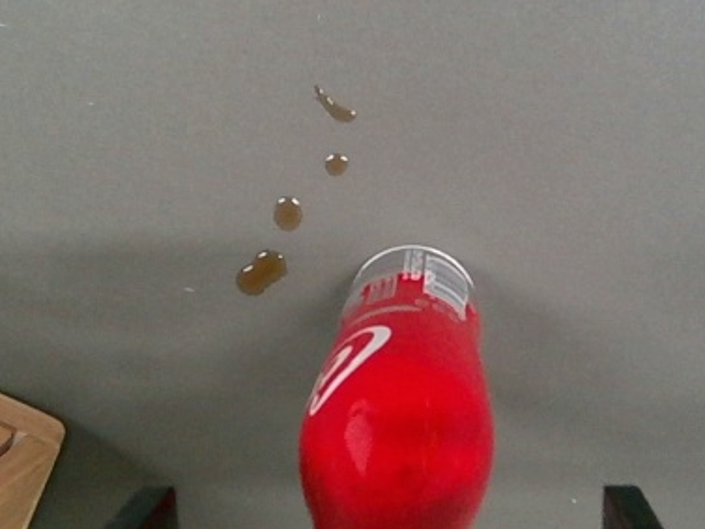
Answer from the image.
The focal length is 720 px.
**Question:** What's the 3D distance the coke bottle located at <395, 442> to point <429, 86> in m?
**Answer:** 0.152 m

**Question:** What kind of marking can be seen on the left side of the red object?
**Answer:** White curvy lettering

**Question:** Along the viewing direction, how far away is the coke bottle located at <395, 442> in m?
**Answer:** 0.162 m

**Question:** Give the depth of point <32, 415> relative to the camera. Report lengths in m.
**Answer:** 0.316 m

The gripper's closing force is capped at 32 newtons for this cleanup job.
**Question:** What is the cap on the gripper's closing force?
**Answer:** 32 newtons

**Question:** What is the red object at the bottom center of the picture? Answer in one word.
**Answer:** Bottle

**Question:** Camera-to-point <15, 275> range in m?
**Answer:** 0.307 m

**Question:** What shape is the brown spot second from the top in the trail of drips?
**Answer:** It is a small, roughly round droplet.

